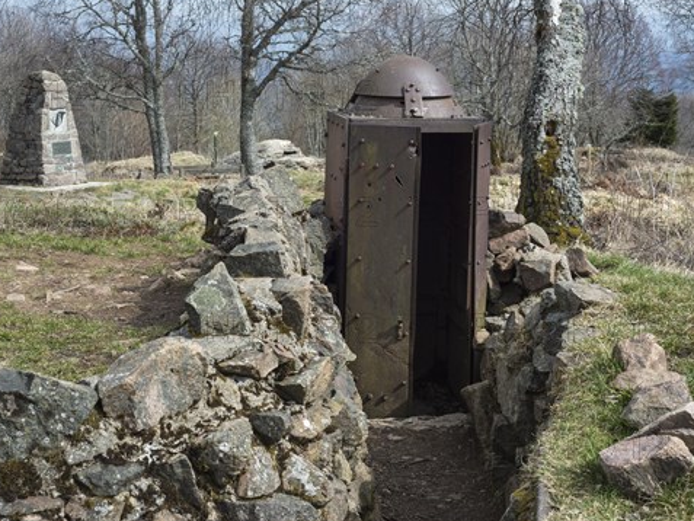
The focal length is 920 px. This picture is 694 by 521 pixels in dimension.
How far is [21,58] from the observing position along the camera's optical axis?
37163 millimetres

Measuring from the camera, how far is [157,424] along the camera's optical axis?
12.0 feet

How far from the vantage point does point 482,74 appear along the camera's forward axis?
87.5ft

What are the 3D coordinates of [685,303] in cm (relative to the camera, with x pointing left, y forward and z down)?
(-207, 568, 26)

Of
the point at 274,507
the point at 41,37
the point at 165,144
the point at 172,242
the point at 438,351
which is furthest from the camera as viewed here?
the point at 41,37

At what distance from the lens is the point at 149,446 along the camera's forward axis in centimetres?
361

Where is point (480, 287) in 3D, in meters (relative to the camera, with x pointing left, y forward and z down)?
(-1.08, 7.46, 0.22)

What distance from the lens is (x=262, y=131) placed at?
42.1 meters

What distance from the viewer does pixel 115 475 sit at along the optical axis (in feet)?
11.5

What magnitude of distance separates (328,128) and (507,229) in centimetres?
178

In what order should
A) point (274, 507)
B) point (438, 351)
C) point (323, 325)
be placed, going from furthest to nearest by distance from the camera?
point (438, 351), point (323, 325), point (274, 507)

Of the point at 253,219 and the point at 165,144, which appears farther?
the point at 165,144

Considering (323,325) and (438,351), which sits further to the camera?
(438,351)

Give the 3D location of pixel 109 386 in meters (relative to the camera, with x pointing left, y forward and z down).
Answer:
(0.93, 3.58, 0.49)

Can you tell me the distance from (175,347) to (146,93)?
83.4 feet

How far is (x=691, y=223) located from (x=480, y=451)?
5690 mm

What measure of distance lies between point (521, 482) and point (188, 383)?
1653 mm

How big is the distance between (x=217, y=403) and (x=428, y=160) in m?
4.81

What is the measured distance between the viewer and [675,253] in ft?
31.2

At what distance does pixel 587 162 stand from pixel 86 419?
19.7m

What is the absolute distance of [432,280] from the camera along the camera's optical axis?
834 centimetres

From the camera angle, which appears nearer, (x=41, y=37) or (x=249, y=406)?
(x=249, y=406)

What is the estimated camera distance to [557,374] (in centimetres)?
497
